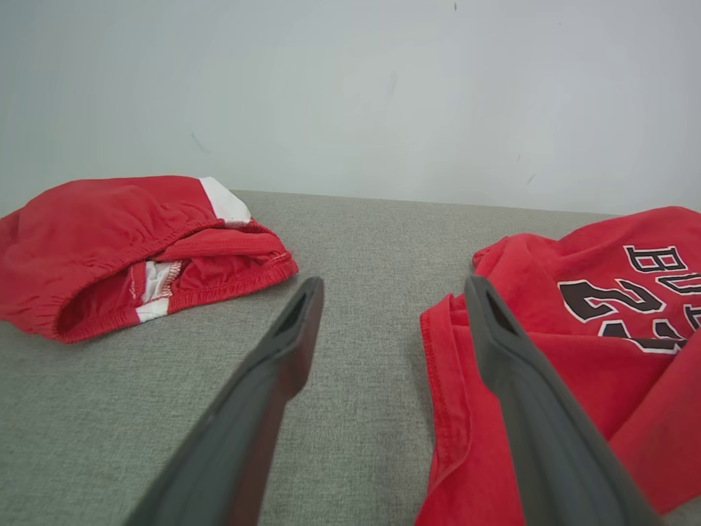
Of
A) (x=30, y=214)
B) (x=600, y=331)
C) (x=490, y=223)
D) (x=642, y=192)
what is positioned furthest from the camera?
(x=642, y=192)

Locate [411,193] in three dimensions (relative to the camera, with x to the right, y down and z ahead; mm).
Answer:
(103, -119, 603)

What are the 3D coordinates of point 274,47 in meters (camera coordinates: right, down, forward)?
(-0.109, -0.307, 0.508)

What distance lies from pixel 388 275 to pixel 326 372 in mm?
100

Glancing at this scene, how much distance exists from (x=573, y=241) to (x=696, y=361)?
0.126 m

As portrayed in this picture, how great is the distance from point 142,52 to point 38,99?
0.188m

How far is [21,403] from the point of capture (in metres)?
0.197

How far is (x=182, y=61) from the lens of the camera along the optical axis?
1.717ft

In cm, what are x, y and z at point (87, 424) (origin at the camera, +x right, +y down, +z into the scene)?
(-13.0, 8.0, 18.8)

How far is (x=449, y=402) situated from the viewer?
0.565ft

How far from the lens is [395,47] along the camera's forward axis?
49.8 cm

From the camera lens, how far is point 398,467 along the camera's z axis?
0.557 ft

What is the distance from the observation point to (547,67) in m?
0.497

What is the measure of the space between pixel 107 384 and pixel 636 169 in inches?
29.68

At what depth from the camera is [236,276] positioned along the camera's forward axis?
0.265 metres

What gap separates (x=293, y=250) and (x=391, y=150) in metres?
0.330

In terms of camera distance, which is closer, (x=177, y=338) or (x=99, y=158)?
(x=177, y=338)

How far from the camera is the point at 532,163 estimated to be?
0.568 m

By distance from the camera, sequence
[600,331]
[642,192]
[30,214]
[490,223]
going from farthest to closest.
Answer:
[642,192] > [490,223] > [30,214] > [600,331]

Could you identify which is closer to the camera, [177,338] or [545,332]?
[545,332]

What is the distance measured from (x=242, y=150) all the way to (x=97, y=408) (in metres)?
0.465

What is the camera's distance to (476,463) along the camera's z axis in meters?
0.161

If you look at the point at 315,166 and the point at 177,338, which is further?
the point at 315,166
